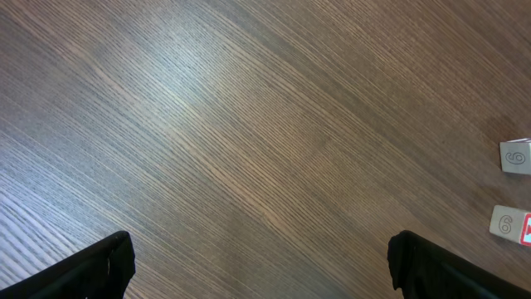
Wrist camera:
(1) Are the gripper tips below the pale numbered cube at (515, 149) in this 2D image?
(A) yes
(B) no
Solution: A
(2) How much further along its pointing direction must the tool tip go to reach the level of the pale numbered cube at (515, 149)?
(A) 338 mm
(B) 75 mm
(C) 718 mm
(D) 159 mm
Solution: D
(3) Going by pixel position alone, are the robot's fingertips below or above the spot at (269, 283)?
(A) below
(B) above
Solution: B
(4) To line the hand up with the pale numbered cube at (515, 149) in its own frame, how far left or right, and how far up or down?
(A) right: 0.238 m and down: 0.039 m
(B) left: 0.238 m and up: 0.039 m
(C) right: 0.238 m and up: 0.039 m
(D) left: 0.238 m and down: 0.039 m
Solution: A
